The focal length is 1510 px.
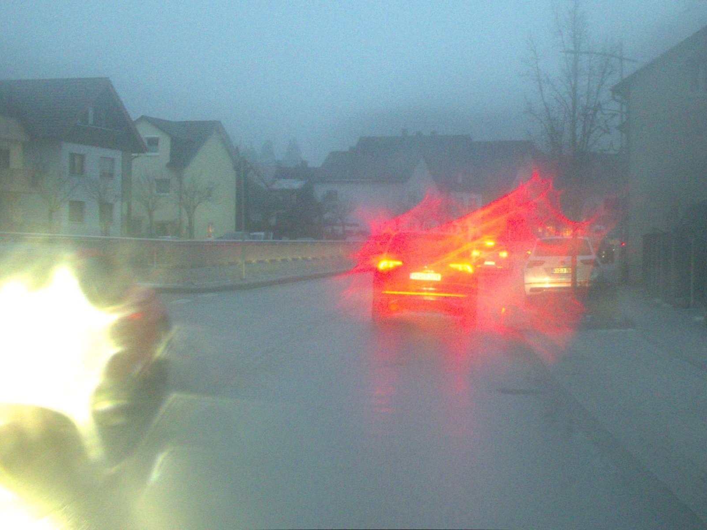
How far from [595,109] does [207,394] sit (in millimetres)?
14081

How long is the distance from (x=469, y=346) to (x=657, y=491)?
15661mm

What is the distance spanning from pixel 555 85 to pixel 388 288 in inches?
192

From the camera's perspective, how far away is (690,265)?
109 feet

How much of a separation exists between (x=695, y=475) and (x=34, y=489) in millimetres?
4162

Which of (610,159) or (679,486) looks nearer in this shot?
(679,486)

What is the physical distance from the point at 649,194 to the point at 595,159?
29.1 metres

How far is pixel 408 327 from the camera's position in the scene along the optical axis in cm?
2497

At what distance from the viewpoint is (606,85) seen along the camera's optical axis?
26.4m

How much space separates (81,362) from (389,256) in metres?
14.5

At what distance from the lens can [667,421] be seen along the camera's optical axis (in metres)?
12.0

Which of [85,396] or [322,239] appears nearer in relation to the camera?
[85,396]

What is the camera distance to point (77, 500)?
8.48m

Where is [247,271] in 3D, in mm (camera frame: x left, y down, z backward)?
(2798, 184, -39866)

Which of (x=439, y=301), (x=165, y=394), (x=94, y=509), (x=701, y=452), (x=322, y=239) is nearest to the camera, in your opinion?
(x=94, y=509)

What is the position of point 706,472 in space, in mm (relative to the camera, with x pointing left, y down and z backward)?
(-2277, 1334, -9754)

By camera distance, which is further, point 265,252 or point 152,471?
point 265,252

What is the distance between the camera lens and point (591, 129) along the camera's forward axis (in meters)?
26.3

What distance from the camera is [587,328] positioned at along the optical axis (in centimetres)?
2464

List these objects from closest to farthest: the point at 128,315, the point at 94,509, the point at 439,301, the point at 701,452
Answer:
the point at 94,509 → the point at 701,452 → the point at 128,315 → the point at 439,301

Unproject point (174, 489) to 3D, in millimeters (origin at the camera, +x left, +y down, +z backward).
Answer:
(1046, 1301, -8867)

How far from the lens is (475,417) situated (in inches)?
501

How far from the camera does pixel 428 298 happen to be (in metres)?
24.9
